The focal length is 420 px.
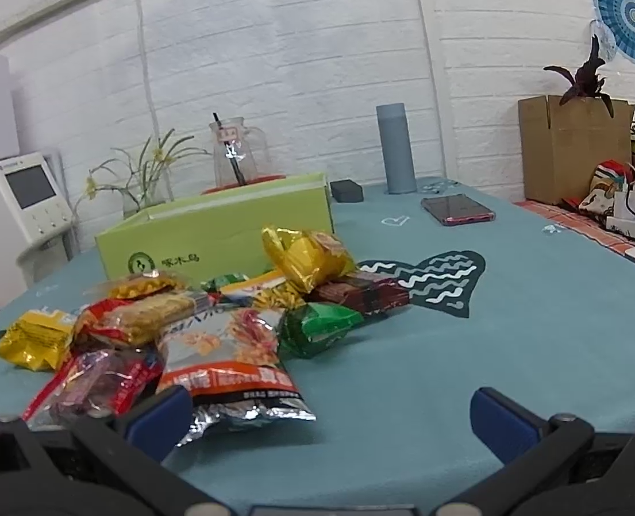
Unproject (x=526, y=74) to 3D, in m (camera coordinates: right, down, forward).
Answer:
(0.528, -0.481, 0.938)

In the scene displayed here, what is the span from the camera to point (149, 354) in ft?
0.931

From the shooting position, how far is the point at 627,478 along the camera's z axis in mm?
51

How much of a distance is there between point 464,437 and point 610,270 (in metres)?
0.261

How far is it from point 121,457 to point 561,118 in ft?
3.328

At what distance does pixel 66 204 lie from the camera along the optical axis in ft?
3.225

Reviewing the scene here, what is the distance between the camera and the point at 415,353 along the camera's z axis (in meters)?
0.283

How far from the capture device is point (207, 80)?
3.097 ft

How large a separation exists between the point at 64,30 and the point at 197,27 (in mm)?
390

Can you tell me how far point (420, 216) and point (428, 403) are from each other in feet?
1.482

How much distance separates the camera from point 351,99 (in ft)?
3.162

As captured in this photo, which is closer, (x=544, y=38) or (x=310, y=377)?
(x=310, y=377)

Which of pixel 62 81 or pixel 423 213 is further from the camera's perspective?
pixel 62 81

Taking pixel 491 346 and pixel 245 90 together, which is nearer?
pixel 491 346

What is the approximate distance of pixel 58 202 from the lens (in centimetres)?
95.3

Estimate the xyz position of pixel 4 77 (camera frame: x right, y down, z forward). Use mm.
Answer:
(-800, -473, 802)

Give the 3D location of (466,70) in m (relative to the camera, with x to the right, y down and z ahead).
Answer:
(0.359, -0.466, 0.940)

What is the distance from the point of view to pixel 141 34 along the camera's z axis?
90.0 centimetres

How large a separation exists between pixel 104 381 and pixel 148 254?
243 mm

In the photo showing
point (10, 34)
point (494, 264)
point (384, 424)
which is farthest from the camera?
point (10, 34)

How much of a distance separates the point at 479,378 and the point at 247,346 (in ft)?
0.462

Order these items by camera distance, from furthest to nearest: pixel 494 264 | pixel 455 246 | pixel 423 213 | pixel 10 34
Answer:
pixel 10 34 > pixel 423 213 > pixel 455 246 > pixel 494 264

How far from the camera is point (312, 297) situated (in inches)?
14.14
